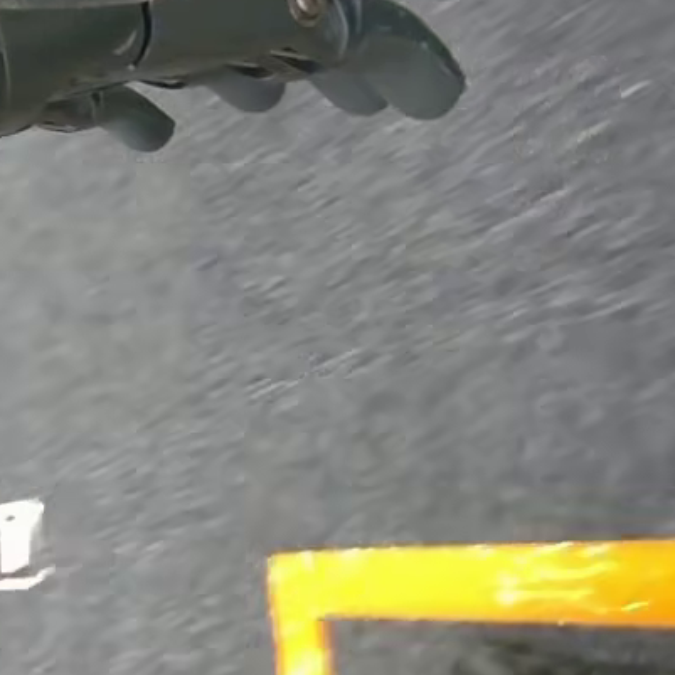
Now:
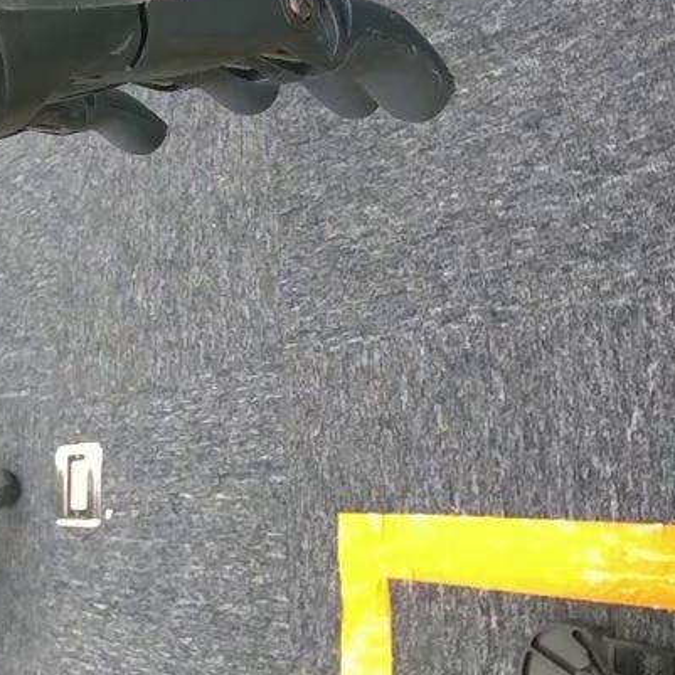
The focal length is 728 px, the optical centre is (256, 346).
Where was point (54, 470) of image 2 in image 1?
out of view
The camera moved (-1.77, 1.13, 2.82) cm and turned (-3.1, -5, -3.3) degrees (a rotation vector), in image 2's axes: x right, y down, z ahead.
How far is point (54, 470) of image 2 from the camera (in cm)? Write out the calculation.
In image 1: out of view, so can't triangulate
Depth ≈ 136.4 cm
